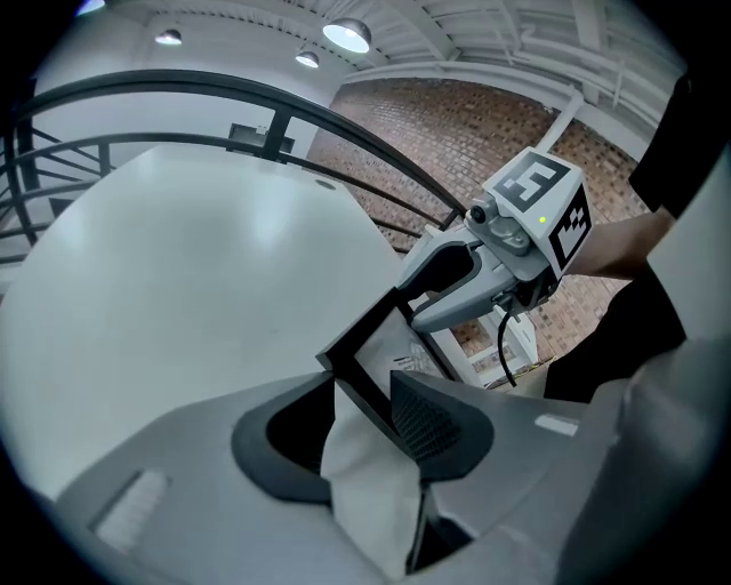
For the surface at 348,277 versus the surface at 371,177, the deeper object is the surface at 371,177.
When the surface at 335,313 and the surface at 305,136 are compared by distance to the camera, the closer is the surface at 335,313.
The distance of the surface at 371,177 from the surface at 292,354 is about 287.0cm.
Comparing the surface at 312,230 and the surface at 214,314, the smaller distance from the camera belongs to the surface at 214,314.
